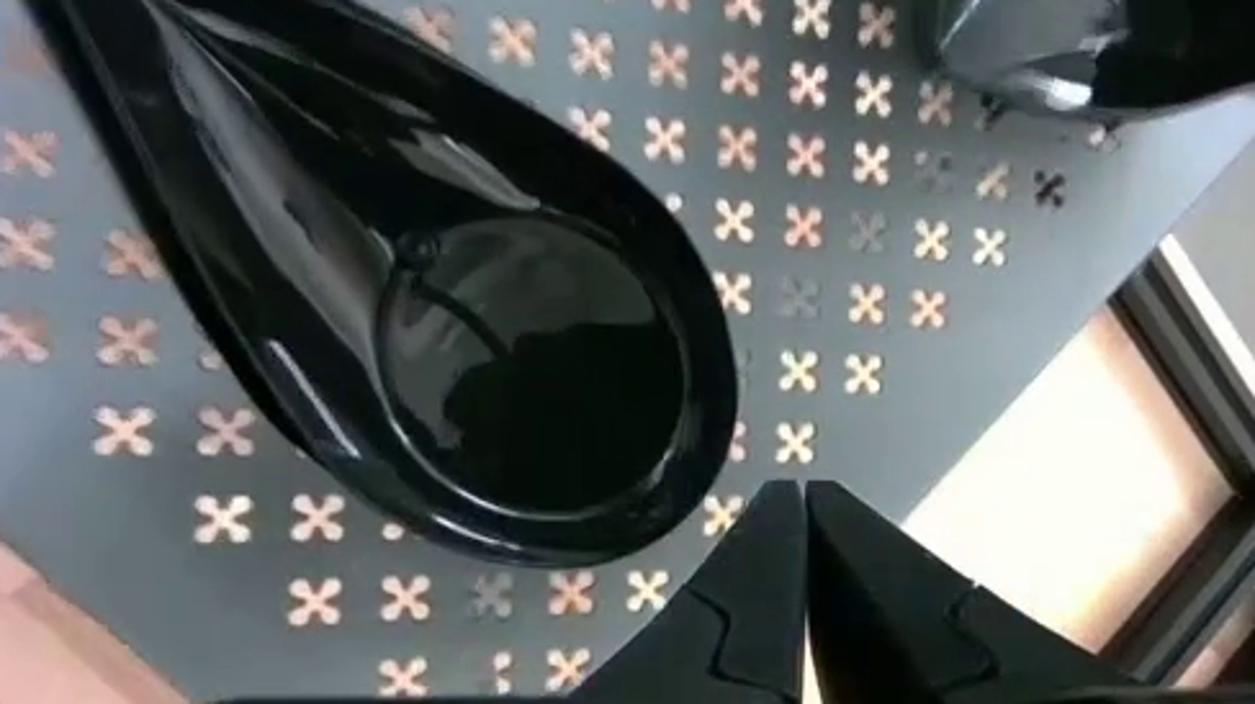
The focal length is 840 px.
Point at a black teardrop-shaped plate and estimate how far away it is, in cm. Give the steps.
Location: (446, 283)
Endpoints: (239, 377), (444, 57)
Apparent size = √((444 − 239)² + (377 − 57)²) = 380 px
Physical size ≈ 5.0 cm
Depth = focal length × physical size / apparent size = 840 × 5.0 / 380 = 11.1 cm
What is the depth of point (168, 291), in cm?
10.7
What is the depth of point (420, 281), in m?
0.112
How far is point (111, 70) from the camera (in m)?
0.100
